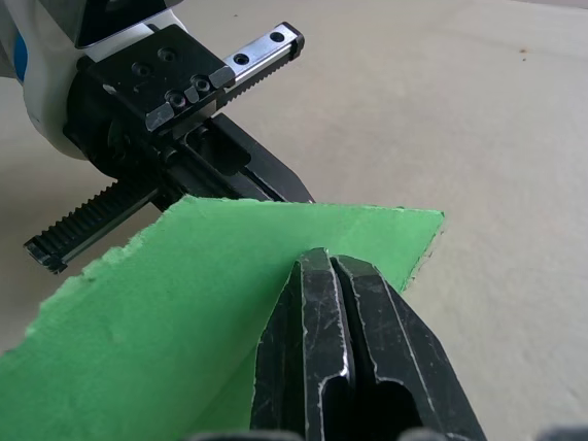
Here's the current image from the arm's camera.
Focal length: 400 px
Q1. Seen from the camera, which is farther off, pixel [488, 136] or the paper located at [151, 323]?
A1. pixel [488, 136]

Q2. Seen from the camera, which is farther off, pixel [356, 339] or pixel [165, 314]?
A2. pixel [165, 314]

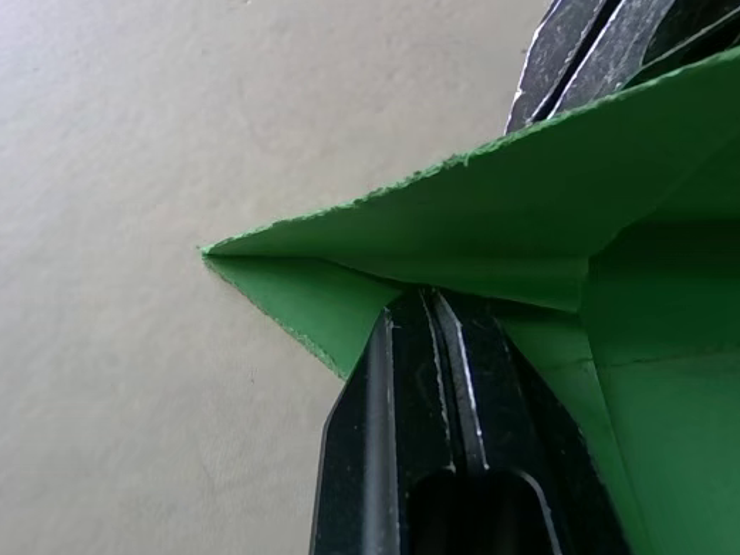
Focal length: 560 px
Q3. Seen from the camera, which is farther off, pixel [186, 107] or the green paper located at [668, 402]?
A3. pixel [186, 107]

Q4. Seen from the camera, which is farther off, pixel [343, 327] or pixel [117, 92]?
A4. pixel [117, 92]

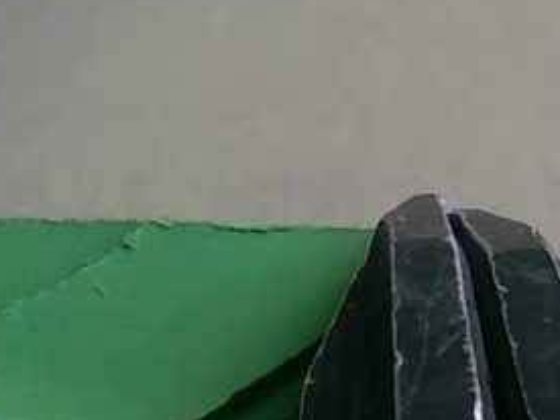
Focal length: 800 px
Q5. Seen from the camera, which is farther off, pixel [300, 62] or pixel [471, 404]?
A5. pixel [300, 62]

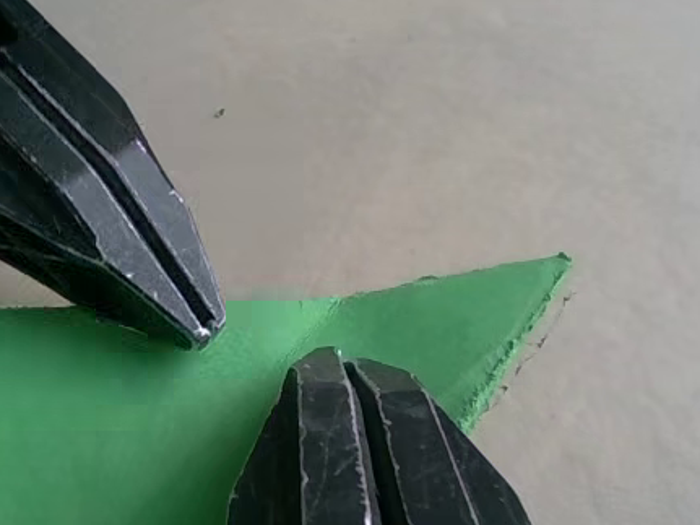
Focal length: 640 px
Q6. Seen from the camera, which is farther off, pixel [471, 41] or the paper located at [28, 464]?
A6. pixel [471, 41]

